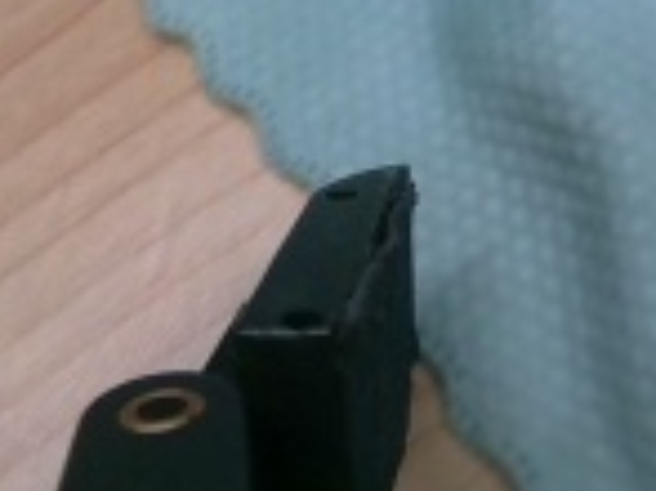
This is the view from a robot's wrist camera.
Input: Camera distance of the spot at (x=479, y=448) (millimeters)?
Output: About 106 millimeters
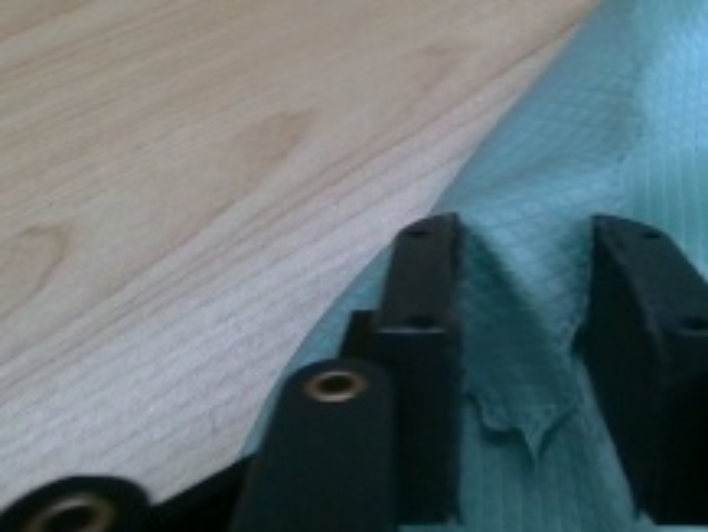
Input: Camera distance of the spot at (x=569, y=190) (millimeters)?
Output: About 108 millimeters
